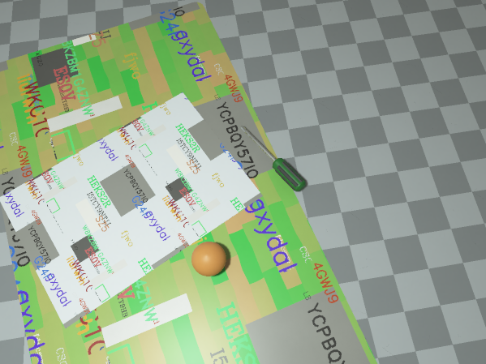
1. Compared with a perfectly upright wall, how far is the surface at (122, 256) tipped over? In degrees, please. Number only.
90
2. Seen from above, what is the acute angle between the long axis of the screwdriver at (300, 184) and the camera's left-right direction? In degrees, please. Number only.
50
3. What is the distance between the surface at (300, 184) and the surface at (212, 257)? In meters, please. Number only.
0.15
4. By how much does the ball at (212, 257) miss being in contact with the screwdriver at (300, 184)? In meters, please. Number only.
0.12
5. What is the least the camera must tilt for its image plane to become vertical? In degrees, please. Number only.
67
